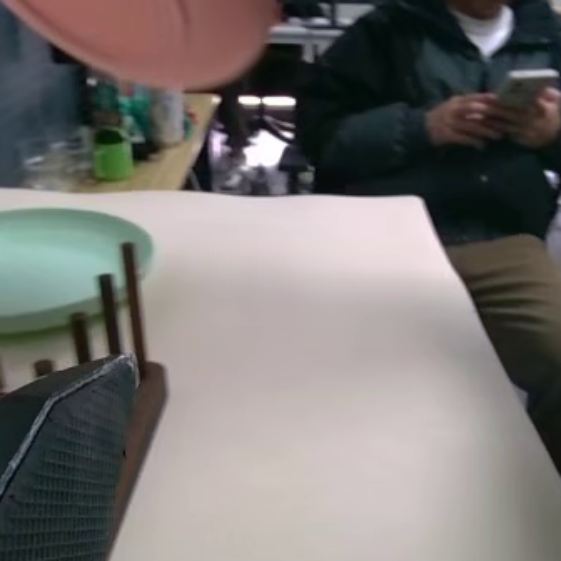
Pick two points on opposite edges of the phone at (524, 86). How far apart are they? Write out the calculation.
Actual span: about 8.0 cm
Opposite edges: (503, 104), (546, 69)
Apparent span = sqrt((546 - 503)^2 + (104 - 69)^2) = 55 px
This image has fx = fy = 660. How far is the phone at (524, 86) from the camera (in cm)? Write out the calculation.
Depth = focal length * actual span / apparent span = 660 * 8.0 / 55 = 96.0 cm
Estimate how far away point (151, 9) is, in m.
0.303
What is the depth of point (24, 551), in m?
0.066
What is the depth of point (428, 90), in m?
1.138
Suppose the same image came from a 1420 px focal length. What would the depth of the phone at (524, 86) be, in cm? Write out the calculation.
Depth = focal length * actual span / apparent span = 1420 * 8.0 / 55 = 206.5 cm
